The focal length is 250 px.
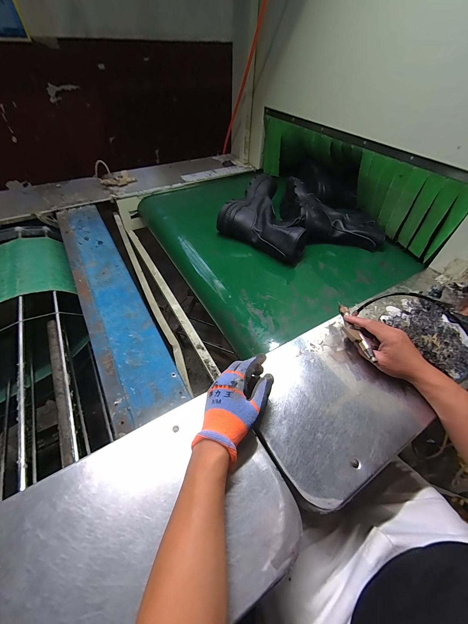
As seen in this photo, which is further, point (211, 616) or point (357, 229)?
point (357, 229)

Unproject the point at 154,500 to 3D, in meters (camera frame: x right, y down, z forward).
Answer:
(-0.102, 0.242, 0.318)

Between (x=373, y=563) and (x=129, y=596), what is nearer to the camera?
(x=129, y=596)

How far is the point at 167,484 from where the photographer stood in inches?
13.01

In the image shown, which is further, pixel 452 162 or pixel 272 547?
pixel 452 162

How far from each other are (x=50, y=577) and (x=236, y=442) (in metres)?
0.24

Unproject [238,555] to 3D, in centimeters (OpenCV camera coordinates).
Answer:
(0.6, 28.3, 28.7)

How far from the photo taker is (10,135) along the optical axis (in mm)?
1773

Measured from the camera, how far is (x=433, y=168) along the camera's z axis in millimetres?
572

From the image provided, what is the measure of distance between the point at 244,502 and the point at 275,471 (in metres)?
0.06

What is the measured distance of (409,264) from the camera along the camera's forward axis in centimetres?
70.1

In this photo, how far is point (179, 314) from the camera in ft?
2.34

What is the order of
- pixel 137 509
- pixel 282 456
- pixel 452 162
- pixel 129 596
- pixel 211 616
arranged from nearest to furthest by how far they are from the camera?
pixel 211 616
pixel 129 596
pixel 137 509
pixel 282 456
pixel 452 162

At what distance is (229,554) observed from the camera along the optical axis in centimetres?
28.7

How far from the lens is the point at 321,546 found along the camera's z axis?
36.8 cm

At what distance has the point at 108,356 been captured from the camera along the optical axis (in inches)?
18.48

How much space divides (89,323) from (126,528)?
0.37 metres

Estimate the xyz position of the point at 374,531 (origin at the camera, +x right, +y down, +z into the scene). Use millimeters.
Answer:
(208, 324, 364)

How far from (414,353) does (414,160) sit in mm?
484

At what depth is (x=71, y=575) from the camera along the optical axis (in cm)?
27.1

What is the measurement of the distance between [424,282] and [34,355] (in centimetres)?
122.1

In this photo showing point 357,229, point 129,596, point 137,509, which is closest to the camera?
point 129,596

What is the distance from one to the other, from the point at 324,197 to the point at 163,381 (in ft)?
2.67
